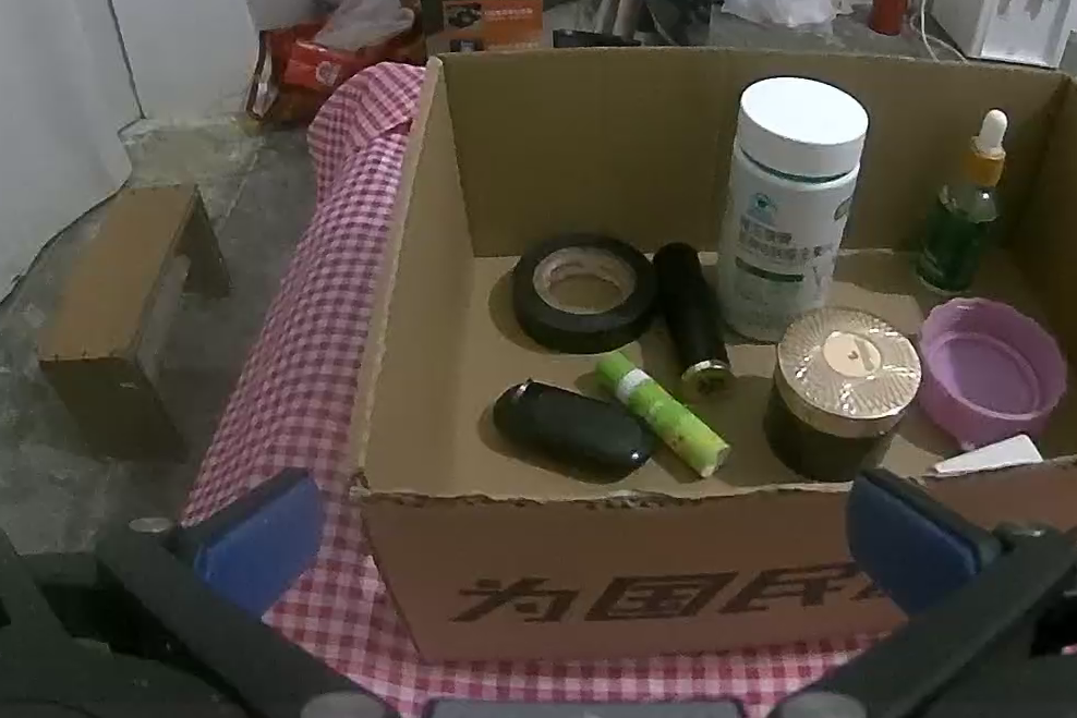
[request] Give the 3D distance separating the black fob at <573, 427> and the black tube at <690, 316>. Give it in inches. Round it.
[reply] ~3 inches
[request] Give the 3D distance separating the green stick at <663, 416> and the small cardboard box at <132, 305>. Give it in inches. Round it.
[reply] ~28 inches
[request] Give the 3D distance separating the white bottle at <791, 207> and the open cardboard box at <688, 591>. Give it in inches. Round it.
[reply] ~6 inches
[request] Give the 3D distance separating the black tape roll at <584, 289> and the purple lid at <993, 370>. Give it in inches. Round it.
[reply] ~8 inches
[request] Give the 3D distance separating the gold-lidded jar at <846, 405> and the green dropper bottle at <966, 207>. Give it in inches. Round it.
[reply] ~5 inches
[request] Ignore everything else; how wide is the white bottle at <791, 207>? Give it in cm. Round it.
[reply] ~5 centimeters
